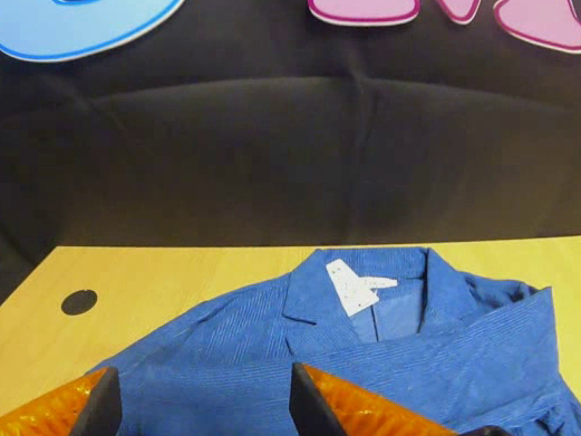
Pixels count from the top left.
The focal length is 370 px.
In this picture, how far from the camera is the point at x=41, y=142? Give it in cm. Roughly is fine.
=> Around 39 centimetres.
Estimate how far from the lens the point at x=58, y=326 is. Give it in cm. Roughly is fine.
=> Roughly 37 centimetres.
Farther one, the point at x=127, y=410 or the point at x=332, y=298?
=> The farther one is the point at x=332, y=298.
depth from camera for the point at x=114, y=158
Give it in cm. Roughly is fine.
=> 42 centimetres or so.
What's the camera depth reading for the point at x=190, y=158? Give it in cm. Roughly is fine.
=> I'd say 43 centimetres.
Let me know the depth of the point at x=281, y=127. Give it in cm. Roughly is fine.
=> 41 centimetres.
